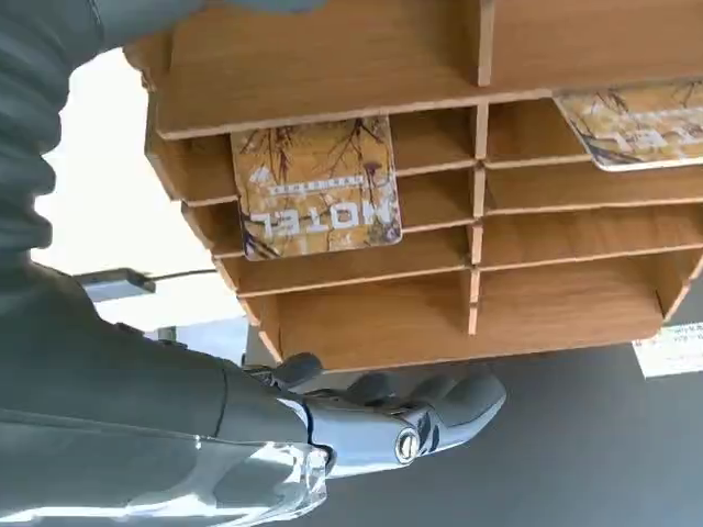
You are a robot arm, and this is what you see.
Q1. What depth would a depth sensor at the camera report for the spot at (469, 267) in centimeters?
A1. 19.7

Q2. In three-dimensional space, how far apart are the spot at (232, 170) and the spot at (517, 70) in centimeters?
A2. 9.7

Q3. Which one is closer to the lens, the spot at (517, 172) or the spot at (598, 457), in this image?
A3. spot at (517, 172)

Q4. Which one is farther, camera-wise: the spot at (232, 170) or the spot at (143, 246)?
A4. spot at (143, 246)

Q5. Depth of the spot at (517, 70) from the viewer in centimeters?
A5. 14.2

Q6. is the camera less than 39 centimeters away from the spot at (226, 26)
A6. Yes.

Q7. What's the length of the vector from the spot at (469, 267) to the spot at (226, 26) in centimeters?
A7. 12.7

